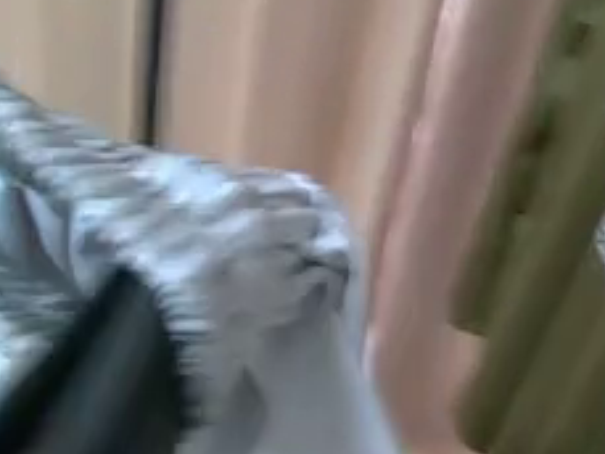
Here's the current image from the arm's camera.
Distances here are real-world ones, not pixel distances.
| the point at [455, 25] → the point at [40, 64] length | 56.6 cm |
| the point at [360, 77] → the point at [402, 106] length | 5.2 cm |
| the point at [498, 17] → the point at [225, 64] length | 32.6 cm |
